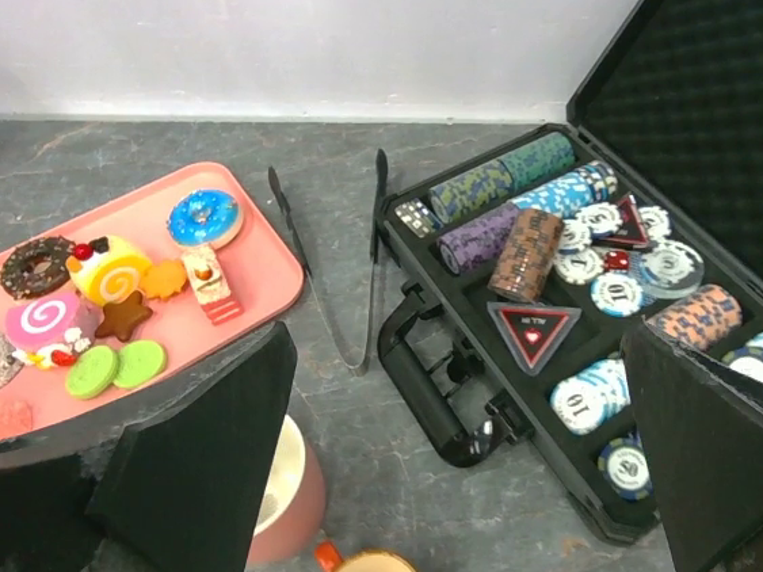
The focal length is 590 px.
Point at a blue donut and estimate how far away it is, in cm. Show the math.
Location: (205, 214)
Opposite edges: (172, 238), (233, 197)
Size in pixels = sqrt((233 - 172)^2 + (238 - 197)^2) = 73 px
Actual size: about 6.5 cm
Distance from the camera = focal length * actual size / size in pixels = 590 * 6.5 / 73 = 52.5 cm
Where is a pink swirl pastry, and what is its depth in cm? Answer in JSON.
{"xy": [49, 325], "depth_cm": 46.6}
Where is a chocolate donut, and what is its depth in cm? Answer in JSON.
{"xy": [33, 274], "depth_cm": 50.1}
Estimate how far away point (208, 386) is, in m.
0.10
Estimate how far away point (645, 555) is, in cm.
39.0
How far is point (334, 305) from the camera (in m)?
0.52
